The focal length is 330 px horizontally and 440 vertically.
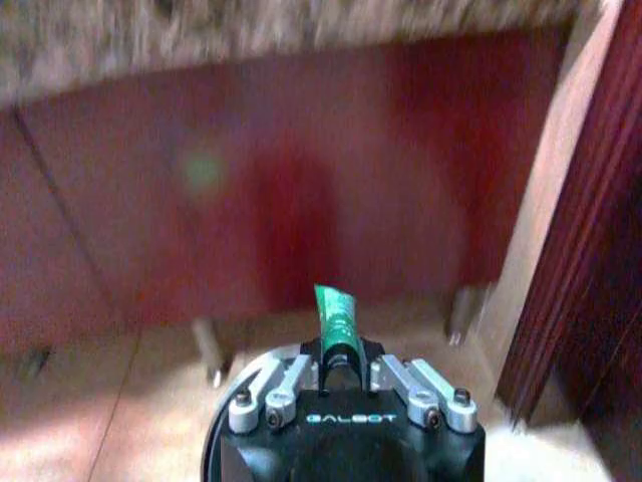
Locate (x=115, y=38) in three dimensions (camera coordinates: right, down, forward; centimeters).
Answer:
(-22.2, -16.9, 34.6)

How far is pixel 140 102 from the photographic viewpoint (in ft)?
1.453

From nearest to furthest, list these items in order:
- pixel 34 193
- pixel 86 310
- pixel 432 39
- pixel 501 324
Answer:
pixel 432 39, pixel 34 193, pixel 86 310, pixel 501 324

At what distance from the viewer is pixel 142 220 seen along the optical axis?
53.5cm

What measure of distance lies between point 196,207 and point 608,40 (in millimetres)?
585

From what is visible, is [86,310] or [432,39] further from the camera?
[86,310]

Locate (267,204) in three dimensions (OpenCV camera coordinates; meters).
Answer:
(-0.093, -0.056, 0.541)

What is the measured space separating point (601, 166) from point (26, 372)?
1.252 m

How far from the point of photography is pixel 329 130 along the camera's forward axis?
1.595 ft

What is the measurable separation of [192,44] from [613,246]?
58.0 centimetres

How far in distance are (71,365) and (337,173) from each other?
831 millimetres

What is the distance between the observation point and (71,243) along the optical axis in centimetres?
54.3

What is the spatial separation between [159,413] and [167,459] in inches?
3.76

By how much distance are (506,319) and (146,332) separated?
2.970 ft

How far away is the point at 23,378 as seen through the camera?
84.0 cm

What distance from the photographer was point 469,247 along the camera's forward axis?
632 mm

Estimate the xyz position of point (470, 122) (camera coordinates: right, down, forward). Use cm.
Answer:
(22.7, -14.7, 50.1)

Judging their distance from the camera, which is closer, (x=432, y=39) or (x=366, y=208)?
(x=432, y=39)

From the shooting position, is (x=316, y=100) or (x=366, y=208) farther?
(x=366, y=208)

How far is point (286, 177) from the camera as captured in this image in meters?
0.518

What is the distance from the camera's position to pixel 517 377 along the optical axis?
639 millimetres

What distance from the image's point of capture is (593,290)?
1.592 feet

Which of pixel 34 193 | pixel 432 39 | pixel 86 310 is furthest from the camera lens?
pixel 86 310
